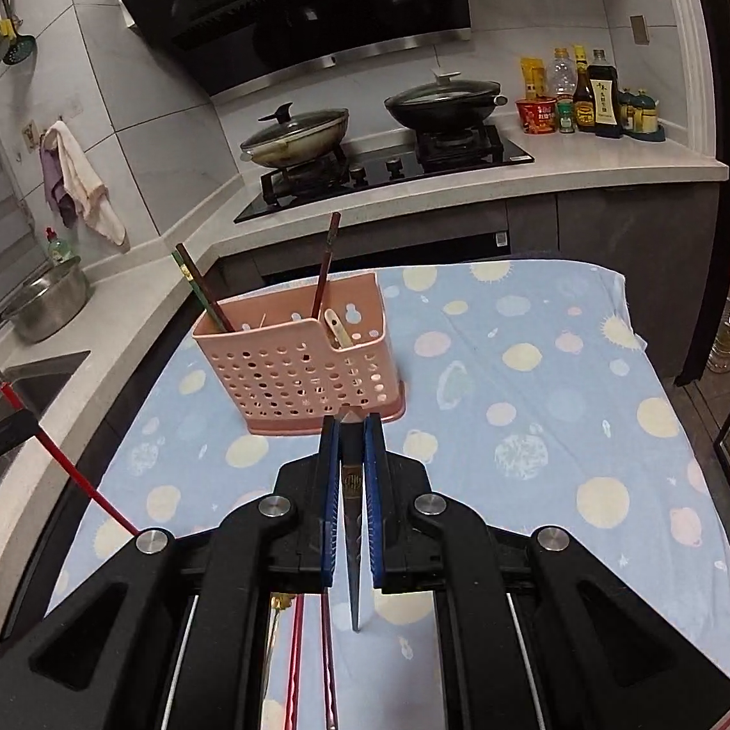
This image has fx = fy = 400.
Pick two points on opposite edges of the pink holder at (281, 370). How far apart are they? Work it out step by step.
True size ≈ 15.6 cm
Edges: (284, 290), (312, 432)
Size in the image = √((312 − 284)² + (432 − 290)²) = 145 px
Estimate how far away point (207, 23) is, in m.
0.808
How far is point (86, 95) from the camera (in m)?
0.673
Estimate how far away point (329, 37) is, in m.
0.966
